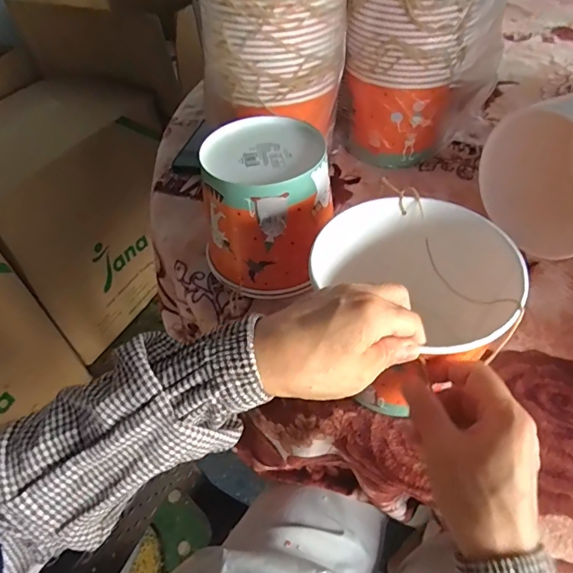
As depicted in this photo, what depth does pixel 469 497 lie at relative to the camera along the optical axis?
249mm

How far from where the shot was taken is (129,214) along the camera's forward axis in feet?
4.27

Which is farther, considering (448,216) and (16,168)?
(16,168)

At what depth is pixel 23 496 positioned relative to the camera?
0.889 feet

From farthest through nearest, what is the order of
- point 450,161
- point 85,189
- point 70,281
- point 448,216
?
1. point 70,281
2. point 85,189
3. point 450,161
4. point 448,216

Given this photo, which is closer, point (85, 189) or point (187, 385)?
point (187, 385)

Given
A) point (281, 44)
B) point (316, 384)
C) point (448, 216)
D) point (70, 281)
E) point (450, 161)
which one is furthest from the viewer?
point (70, 281)

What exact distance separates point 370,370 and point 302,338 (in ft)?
0.15

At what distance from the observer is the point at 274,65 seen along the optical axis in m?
0.52

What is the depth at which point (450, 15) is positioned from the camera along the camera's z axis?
0.50 m

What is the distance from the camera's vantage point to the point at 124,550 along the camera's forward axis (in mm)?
485

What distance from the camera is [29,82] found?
1.29m

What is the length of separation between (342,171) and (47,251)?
85.8 centimetres

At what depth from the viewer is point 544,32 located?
37.86 inches

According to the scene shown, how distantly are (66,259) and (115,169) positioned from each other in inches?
11.00

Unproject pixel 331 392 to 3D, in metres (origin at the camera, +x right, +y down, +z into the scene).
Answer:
(0.026, 0.061, 0.258)

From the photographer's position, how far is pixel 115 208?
125.8 centimetres

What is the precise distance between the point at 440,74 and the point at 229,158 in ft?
0.97

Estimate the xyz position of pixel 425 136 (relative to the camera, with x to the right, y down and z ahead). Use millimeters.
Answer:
(195, -211, 628)

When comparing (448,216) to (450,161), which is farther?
(450,161)

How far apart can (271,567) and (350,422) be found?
0.636 feet

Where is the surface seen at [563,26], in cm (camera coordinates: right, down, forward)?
(60.2, -56.5, 97.1)

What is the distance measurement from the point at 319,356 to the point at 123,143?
3.540 ft
